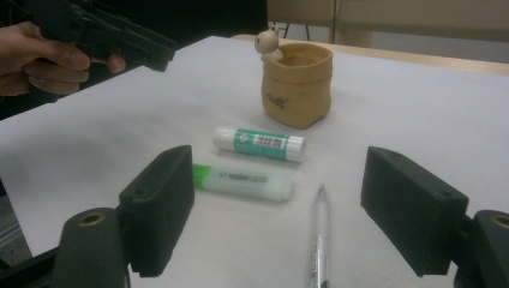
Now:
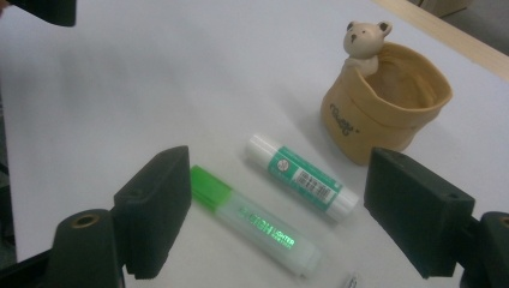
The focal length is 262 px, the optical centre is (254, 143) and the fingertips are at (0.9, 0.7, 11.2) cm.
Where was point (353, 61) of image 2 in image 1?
[265, 56]
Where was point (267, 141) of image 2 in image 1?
[226, 129]
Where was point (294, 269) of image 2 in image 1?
[274, 197]
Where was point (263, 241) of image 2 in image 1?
[244, 186]
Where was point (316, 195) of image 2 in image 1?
[273, 146]
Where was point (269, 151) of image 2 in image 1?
[230, 134]
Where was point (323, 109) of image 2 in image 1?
[264, 103]
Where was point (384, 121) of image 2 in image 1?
[299, 81]
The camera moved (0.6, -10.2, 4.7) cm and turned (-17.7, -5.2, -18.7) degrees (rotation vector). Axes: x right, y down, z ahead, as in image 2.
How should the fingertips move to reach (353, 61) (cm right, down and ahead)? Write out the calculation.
Same point in image 1: (265, 56)
Lens distortion: small
Without the rotation = (265, 56) rotated by (17.7, 5.2, 18.7) degrees = (340, -34)
Disparity in y = -34 - 61 = -95 px
Pixels from centre = -34 - 143 = -177 px
Depth = (focal length × move down - pixels from centre × move ahead) / disparity = (262 × (-10.2) - (-177) × 4.7) / (-95) = (-2672.4 - (-831.9)) / (-95) = -1840.5 / (-95) = 19.4 cm
Right of the camera = (x - centre x) × depth / focal length = (353 - 254) × 19.4 / 262 = 7.3 cm
Down from the camera = (y - centre y) × depth / focal length = (61 - 143) × 19.4 / 262 = -6.1 cm
Offset = (right, down, depth) - fingertips = (7.3, -6.1, 19.4) - (0.9, 0.7, 11.2) = (6.4, -6.8, 8.2) cm
Would closing now pinch that exact spot? no
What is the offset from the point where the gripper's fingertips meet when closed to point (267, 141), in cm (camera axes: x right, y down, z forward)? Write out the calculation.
Same point in image 1: (226, 129)
Lens distortion: small
Without the rotation = (226, 129) rotated by (17.7, 5.2, 18.7) degrees = (269, 40)
Disparity in y = 40 - 141 = -101 px
Pixels from centre = 40 - 143 = -103 px
Depth = (focal length × move down - pixels from centre × move ahead) / disparity = (262 × (-10.2) - (-103) × 4.7) / (-101) = (-2672.4 - (-484.1)) / (-101) = -2188.3 / (-101) = 21.7 cm
Right of the camera = (x - centre x) × depth / focal length = (267 - 254) × 21.7 / 262 = 1.1 cm
Down from the camera = (y - centre y) × depth / focal length = (141 - 143) × 21.7 / 262 = -0.2 cm
Offset = (right, down, depth) - fingertips = (1.1, -0.2, 21.7) - (0.9, 0.7, 11.2) = (0.2, -0.9, 10.5) cm
Would closing now pinch that exact spot? no
